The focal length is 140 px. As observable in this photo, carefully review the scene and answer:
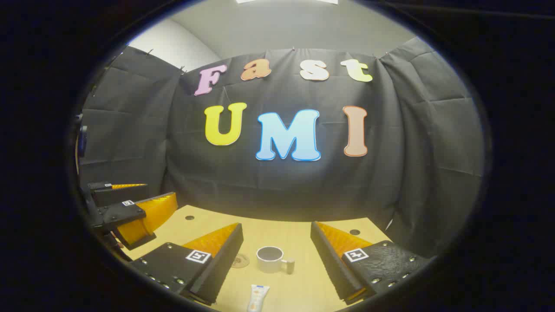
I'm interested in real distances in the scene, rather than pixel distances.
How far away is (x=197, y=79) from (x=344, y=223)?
1645mm

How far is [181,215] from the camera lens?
596mm

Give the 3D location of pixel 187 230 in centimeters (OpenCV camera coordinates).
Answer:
(-43.0, 37.9, 47.4)

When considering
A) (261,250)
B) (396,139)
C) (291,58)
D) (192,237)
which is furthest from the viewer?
(291,58)

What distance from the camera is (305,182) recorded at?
754 mm

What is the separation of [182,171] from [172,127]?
45.1 cm

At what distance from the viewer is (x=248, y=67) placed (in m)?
0.86

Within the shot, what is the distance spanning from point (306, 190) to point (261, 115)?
567 millimetres

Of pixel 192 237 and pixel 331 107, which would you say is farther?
pixel 331 107

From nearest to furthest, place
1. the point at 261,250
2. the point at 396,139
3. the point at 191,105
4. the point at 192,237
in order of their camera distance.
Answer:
the point at 261,250 → the point at 192,237 → the point at 396,139 → the point at 191,105

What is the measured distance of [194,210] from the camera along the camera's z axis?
0.69 meters

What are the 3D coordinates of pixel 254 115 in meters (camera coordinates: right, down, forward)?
(-0.146, -0.316, 0.833)

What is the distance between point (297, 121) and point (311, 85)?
1.039 ft

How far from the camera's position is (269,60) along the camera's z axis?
839 millimetres

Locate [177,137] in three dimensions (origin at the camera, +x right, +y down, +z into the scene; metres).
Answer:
(-0.821, -0.209, 0.908)

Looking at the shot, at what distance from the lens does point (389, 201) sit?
0.65 m

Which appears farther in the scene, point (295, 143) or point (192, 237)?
point (295, 143)

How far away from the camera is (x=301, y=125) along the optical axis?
0.77 meters

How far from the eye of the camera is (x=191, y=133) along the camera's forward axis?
89.1cm

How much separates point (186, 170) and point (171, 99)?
2.605 feet

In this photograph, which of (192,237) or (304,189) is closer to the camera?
(192,237)

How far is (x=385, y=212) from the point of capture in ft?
2.14

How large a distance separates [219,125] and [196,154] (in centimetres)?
28.7
